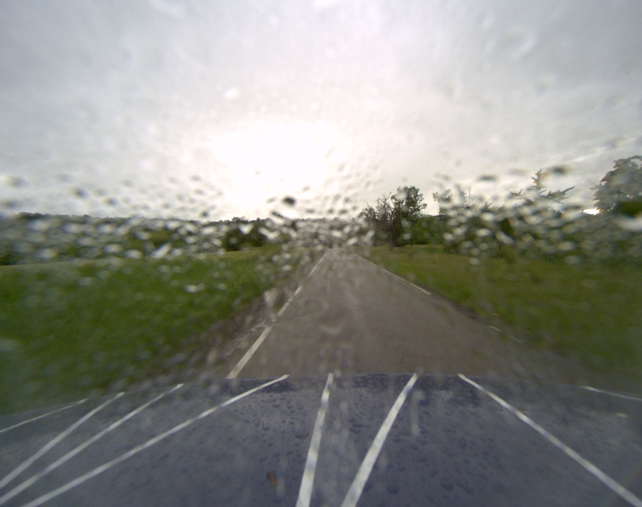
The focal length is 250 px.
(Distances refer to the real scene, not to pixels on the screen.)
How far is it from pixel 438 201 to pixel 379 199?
894cm

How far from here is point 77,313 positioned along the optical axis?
16.8ft

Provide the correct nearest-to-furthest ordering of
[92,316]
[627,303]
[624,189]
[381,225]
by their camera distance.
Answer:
[92,316]
[627,303]
[624,189]
[381,225]

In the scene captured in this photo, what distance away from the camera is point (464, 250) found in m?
26.4

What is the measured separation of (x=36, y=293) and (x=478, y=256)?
26.2 meters

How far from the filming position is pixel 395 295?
345 inches

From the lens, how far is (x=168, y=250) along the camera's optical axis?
231ft

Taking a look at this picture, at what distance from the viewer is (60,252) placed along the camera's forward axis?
8330cm

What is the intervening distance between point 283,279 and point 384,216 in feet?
94.0

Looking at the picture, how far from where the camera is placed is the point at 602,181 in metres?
20.8

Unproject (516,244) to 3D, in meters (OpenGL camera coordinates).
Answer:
(21.49, 0.95, -26.59)

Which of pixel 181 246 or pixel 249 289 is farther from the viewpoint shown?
pixel 181 246

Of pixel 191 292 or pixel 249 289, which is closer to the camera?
pixel 191 292

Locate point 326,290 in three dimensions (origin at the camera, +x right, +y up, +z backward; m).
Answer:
(0.22, -1.36, -9.49)

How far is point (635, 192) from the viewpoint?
19009 millimetres

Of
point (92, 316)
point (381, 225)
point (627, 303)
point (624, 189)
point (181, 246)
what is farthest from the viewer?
point (181, 246)

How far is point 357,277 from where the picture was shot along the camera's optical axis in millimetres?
14149

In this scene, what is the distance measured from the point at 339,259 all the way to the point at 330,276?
18434 millimetres

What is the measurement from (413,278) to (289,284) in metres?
5.53

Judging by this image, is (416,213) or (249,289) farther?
(416,213)

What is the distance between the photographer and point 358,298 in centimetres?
862

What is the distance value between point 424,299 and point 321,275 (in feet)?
21.3

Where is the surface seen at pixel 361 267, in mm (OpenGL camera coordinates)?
(3162, -1123, -19563)
